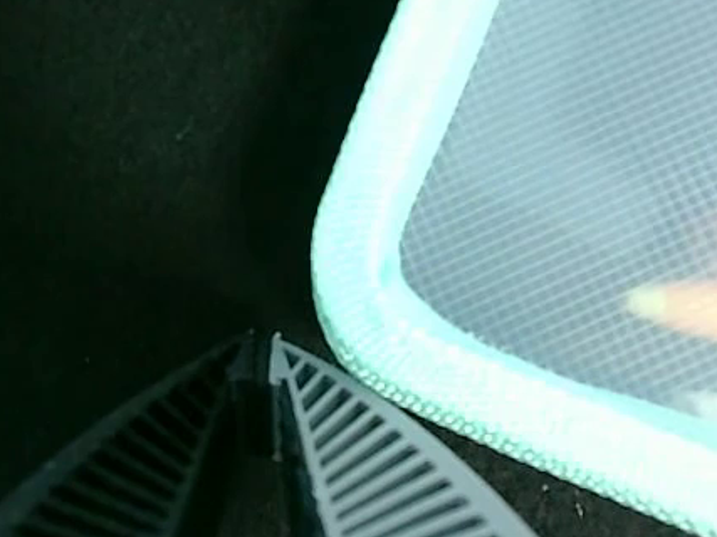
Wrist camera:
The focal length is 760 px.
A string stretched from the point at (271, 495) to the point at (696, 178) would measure 3.8 inches.
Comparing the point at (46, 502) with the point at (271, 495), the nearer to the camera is the point at (46, 502).
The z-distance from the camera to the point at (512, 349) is 5.6 inches.
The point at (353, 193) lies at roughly 5.1 inches from the camera.
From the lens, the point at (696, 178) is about 5.5 inches away.
